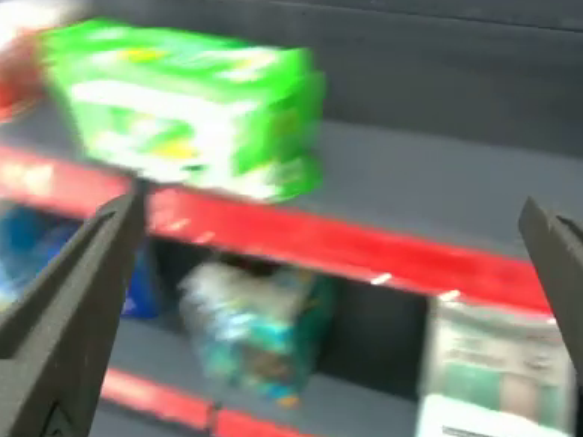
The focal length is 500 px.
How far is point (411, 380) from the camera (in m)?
0.71
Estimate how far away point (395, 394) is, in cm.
69.9
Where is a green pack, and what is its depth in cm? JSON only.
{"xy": [195, 105], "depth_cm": 33.5}
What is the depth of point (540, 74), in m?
0.54
